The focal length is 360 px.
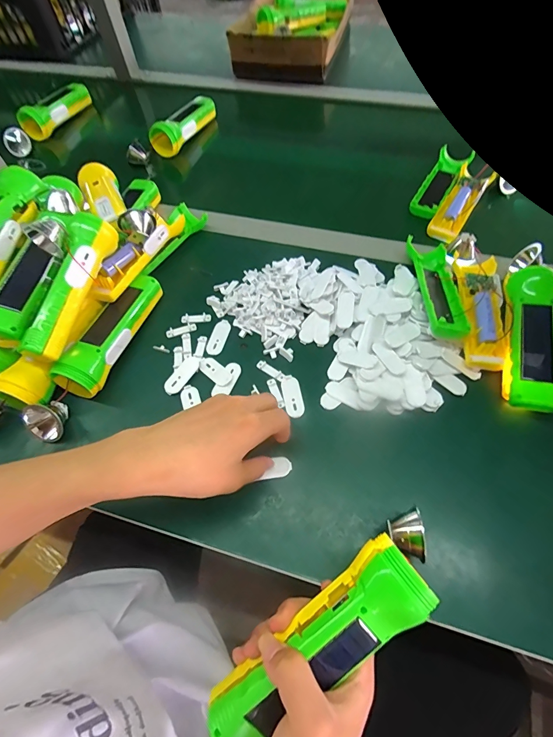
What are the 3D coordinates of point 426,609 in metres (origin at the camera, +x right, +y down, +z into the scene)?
(0.096, 0.153, 0.222)

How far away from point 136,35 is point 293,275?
51.02 inches

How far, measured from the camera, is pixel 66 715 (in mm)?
222

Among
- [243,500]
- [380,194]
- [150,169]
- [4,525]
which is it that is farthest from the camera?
[380,194]

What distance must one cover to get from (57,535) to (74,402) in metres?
0.601

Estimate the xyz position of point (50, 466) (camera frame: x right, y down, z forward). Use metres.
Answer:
(-0.166, 0.072, 0.268)

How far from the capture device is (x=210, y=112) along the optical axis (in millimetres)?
728

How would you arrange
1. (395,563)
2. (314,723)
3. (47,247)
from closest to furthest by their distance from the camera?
(314,723)
(395,563)
(47,247)

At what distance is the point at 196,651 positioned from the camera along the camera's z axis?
38.5 centimetres

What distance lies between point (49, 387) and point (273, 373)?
0.242 metres

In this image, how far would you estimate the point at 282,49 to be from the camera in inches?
30.21

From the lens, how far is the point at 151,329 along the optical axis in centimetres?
45.6

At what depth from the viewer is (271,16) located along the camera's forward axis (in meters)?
0.793

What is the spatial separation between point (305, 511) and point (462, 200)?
48.9 cm

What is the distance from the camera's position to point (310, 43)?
74.2 cm

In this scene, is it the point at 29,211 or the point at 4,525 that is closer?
the point at 4,525

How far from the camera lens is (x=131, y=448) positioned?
265 mm

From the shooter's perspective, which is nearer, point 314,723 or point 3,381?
point 314,723

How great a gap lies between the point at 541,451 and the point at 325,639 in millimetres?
289

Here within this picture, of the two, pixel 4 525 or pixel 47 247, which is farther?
pixel 47 247

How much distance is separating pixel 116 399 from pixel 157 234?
0.217 meters

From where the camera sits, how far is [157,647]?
37.6 cm

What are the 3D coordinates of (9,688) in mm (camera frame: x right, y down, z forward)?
(-174, 208, 237)
